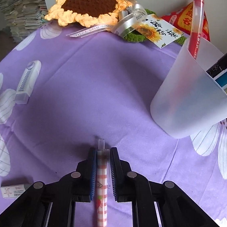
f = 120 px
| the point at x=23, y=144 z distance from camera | 119 millimeters |
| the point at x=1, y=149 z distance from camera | 111 millimeters |
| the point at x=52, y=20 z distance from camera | 246 millimeters |
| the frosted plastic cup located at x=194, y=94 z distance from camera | 74 millimeters |
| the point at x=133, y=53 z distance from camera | 190 millimeters |
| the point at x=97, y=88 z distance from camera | 157 millimeters |
